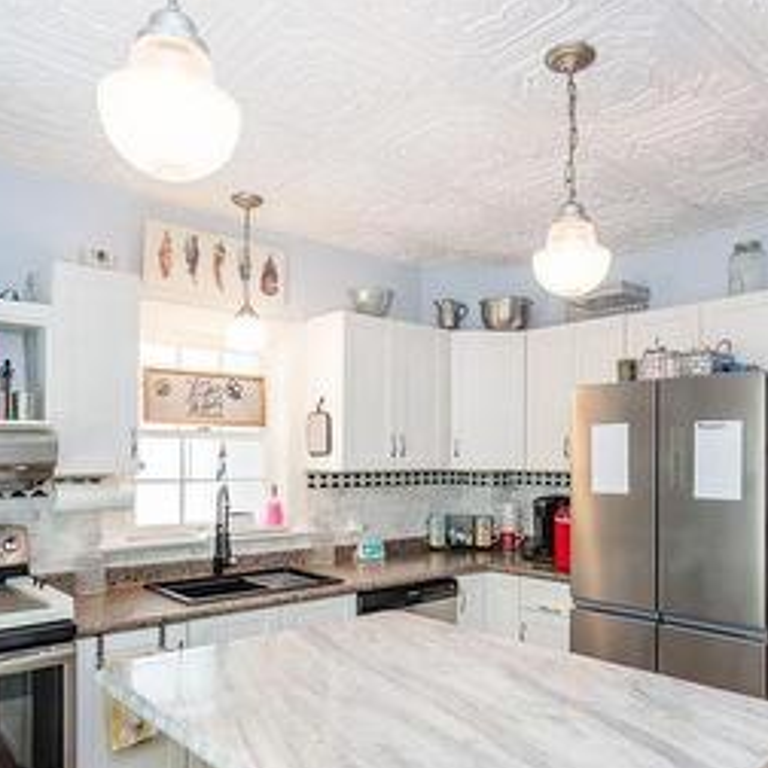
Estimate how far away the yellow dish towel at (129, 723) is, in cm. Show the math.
Opposite edges: (111, 695), (111, 750)
Physical size ≈ 18.3 cm
Size in the image = 750 - 695 = 55 px
Focal length ≈ 690 px
Depth = focal length * physical size / size in the image = 690 * 18.3 / 55 = 229.6 cm
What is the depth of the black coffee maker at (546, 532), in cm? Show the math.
Opposite edges: (554, 494), (533, 562)
Physical size ≈ 38.8 cm
Size in the image = sqrt((554 - 533)^2 + (562 - 494)^2) = 71 px
Depth = focal length * physical size / size in the image = 690 * 38.8 / 71 = 377.1 cm
